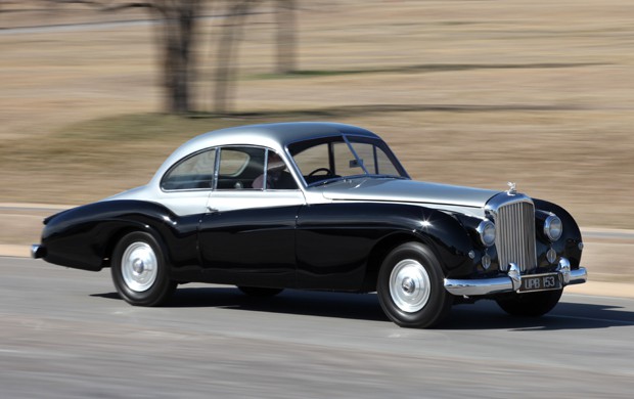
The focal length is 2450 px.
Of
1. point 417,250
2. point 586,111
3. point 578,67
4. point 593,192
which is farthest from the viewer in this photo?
point 578,67

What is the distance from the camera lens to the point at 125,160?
43.2 metres

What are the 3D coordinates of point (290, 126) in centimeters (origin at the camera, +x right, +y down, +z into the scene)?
(-22, -63, 2100)

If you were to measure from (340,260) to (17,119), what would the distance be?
3629 cm

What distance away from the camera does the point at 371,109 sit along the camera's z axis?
5109cm

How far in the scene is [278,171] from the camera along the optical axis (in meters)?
20.1

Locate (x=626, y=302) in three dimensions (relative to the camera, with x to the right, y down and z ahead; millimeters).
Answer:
(2815, 935, 22297)

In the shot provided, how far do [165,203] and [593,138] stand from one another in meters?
21.0

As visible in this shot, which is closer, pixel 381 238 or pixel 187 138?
pixel 381 238

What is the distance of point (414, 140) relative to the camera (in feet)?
141

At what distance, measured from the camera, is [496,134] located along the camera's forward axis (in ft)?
143

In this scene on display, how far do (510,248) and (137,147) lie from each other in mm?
26684

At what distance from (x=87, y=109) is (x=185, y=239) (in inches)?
1450

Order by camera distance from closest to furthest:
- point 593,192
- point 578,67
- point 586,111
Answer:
point 593,192 → point 586,111 → point 578,67

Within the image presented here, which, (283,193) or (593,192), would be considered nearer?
(283,193)

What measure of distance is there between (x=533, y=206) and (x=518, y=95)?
36.7 m

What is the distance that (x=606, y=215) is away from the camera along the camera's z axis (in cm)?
3142

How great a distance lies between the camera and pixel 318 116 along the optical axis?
49.2 m

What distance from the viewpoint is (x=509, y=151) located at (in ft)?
132

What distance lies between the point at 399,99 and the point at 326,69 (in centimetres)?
2154

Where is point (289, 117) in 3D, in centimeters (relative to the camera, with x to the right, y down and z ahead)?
(-54, -164, 4891)

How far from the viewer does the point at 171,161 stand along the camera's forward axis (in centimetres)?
2162

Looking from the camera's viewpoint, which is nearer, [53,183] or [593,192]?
[593,192]
